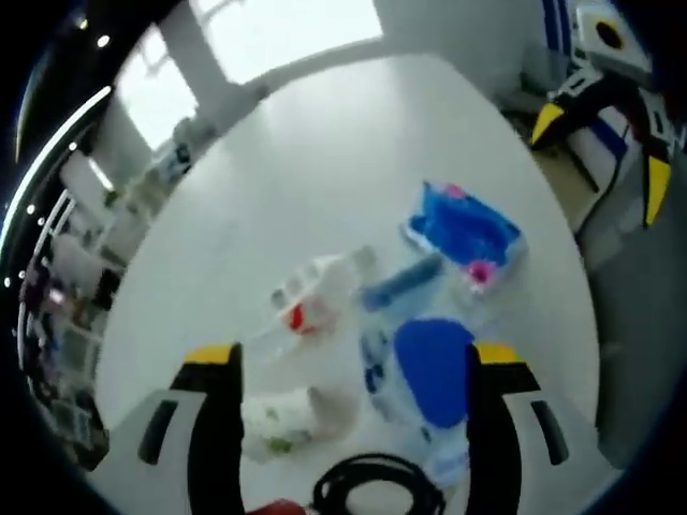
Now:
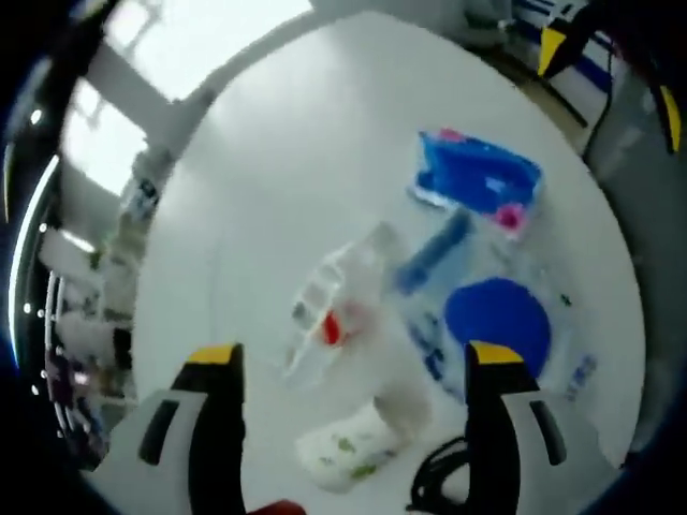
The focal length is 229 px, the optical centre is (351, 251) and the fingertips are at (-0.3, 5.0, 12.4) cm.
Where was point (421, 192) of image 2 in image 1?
[410, 232]
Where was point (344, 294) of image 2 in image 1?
[315, 293]
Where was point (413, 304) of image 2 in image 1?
[372, 320]
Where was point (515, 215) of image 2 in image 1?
[486, 271]
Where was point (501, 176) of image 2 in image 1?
[484, 235]
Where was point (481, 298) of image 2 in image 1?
[431, 334]
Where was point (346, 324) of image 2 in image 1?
[311, 318]
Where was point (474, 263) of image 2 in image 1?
[435, 303]
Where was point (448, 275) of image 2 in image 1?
[408, 305]
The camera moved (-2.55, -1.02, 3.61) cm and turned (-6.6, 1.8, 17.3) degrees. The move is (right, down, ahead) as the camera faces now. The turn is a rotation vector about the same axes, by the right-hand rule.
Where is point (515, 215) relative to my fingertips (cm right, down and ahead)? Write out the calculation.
In image 1: (486, 271)
Lens distortion: too large to triangulate
Depth by eye ~ 17.1 cm
Right of the camera ~ 15.3 cm
Down from the camera ~ -3.4 cm
Offset = (right, down, depth) - fingertips = (15.3, -3.4, 17.1) - (-0.3, 5.0, 12.4) = (15.6, -8.4, 4.7) cm
Between the fingers? no
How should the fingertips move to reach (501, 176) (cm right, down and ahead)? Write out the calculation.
In image 1: (484, 235)
Lens distortion: too large to triangulate
Depth by eye ~ 16.9 cm
Right of the camera ~ 13.8 cm
Down from the camera ~ -6.9 cm
Offset = (right, down, depth) - fingertips = (13.8, -6.9, 16.9) - (-0.3, 5.0, 12.4) = (14.1, -11.9, 4.5) cm
Between the fingers? no
